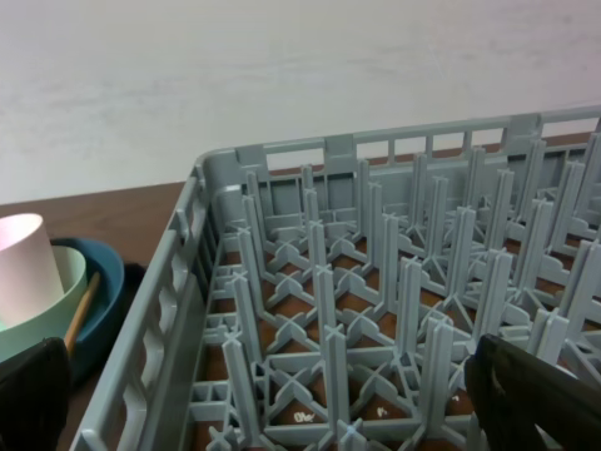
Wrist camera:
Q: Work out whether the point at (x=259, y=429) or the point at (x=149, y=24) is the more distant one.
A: point at (x=149, y=24)
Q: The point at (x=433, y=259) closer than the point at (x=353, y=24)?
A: yep
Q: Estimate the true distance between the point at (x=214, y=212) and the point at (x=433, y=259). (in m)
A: 0.221
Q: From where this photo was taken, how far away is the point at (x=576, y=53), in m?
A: 0.555
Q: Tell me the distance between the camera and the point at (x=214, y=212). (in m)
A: 0.425
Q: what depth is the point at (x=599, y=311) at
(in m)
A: 0.316
